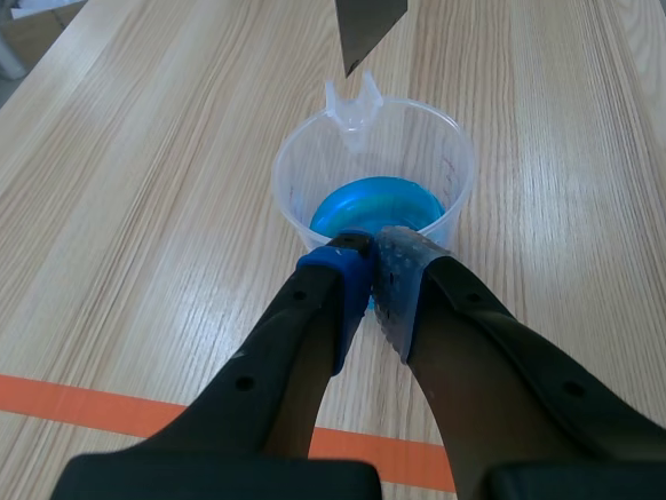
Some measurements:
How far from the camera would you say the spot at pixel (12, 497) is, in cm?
23.1
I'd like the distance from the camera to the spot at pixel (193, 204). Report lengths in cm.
32.9
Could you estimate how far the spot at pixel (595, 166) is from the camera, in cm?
29.5
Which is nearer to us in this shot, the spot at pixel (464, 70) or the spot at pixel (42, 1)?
spot at pixel (464, 70)
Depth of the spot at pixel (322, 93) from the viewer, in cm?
37.8
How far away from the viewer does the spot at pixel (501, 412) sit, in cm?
7.5
